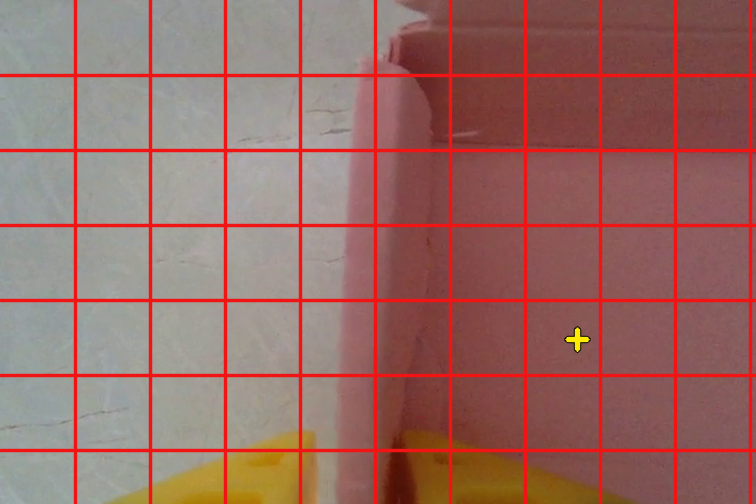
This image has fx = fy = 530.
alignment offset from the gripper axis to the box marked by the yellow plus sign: 1.7 inches to the right, 0.5 inches up.
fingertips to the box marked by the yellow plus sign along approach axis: 0.6 inches.
